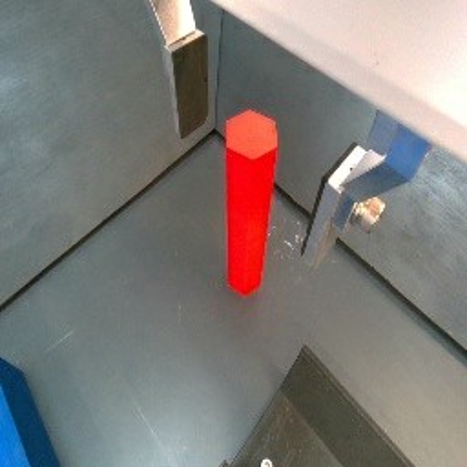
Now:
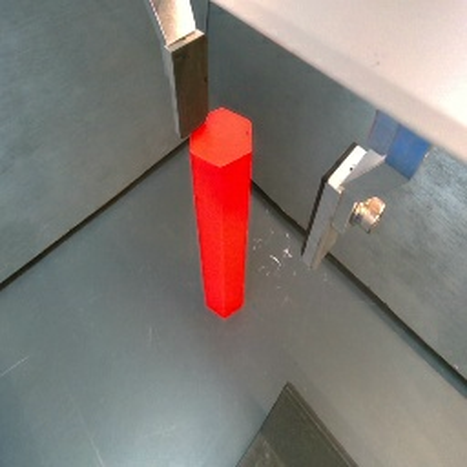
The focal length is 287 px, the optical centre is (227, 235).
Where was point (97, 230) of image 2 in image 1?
[126, 221]
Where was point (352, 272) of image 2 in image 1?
[358, 254]
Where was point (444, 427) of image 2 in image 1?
[439, 384]
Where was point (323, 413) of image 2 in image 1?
[334, 374]
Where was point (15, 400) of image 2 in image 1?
[65, 367]
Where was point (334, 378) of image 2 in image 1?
[343, 345]
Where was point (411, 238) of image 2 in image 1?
[410, 221]
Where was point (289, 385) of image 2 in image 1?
[305, 347]
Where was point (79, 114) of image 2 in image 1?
[110, 115]
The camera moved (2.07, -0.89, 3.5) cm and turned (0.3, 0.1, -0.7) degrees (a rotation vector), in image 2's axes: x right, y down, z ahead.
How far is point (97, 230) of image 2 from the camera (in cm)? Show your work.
Match in image 1: (126, 221)
Lens distortion: small
Without the rotation = (126, 221) rotated by (-0.3, -0.1, 0.7) degrees = (126, 221)
Parallax in x = 126 - 97 = 29 px
Pixels from centre = 126 - 227 = -101 px
Depth = (focal length * move right - pixels from centre * move ahead) / parallax = (287 * 2.07 - (-101) * 3.5) / 29 = (594.09 - (-353.5)) / 29 = 947.59 / 29 = 32.7 cm
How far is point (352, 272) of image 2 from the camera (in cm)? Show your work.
Match in image 1: (358, 254)
Lens distortion: small, but non-square pixels can throw off triangulation
Estimated depth ≈ 28.8 cm
